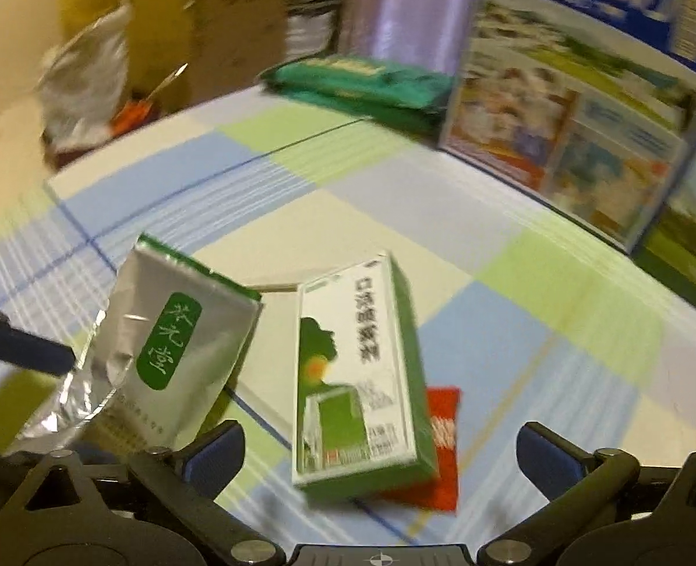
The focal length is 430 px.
distance camera the point at [377, 429]
Use millimetres. Just the number.
158
distance camera the point at [329, 255]
Use millimetres. Just the number.
296
distance camera the point at [257, 106]
Use millimetres. Just the number.
454
distance camera the point at [373, 534]
Use millimetres. Just the number.
171
distance camera the point at [69, 285]
Use millimetres. Just the number.
251
distance camera the point at [59, 213]
Use millimetres. Just the number.
302
Camera-to-point at [162, 478] range in millimetres? Just the number.
76
